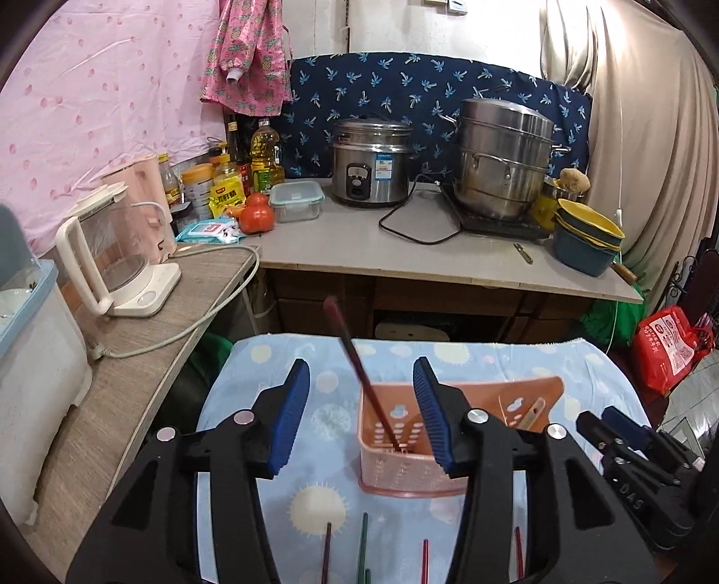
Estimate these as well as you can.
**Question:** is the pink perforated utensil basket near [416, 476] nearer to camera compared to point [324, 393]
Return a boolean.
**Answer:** True

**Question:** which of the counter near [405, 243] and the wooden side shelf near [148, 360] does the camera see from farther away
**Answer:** It would be the counter.

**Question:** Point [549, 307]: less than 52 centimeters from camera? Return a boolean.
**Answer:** False

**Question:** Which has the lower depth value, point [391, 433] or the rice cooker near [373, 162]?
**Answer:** I'd say point [391, 433].

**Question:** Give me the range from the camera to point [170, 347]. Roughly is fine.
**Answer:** It's about 33 centimeters away.

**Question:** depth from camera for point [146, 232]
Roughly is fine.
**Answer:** Point [146, 232] sits about 45 centimeters away.

